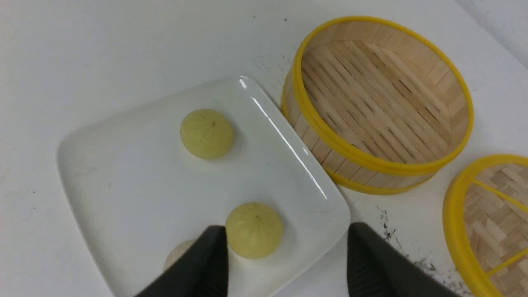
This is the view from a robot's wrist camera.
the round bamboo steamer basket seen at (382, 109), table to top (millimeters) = 64
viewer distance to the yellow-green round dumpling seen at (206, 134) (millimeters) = 381
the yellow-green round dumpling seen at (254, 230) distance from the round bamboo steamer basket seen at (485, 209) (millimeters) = 275
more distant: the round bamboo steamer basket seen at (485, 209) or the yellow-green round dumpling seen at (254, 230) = round bamboo steamer basket
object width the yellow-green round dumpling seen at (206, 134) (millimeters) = 55
